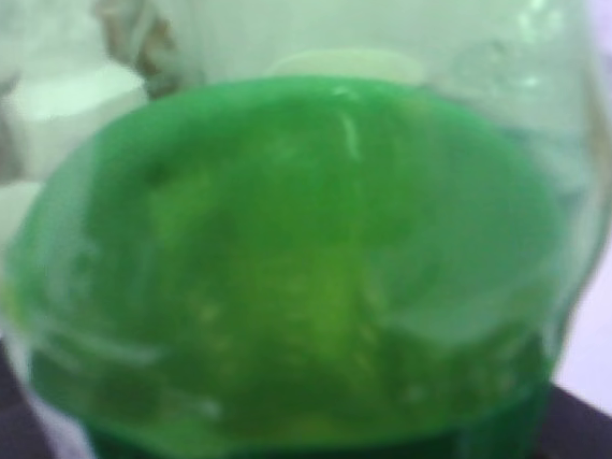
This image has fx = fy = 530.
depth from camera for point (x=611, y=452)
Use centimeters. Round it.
About 6 centimeters

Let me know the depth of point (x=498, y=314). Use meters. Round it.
About 0.15 meters

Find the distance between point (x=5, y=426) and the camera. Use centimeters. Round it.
About 7 centimeters

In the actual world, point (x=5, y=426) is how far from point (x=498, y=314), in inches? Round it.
About 5 inches

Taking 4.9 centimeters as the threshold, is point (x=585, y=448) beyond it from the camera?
Yes

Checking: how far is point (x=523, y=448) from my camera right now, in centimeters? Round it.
About 8 centimeters

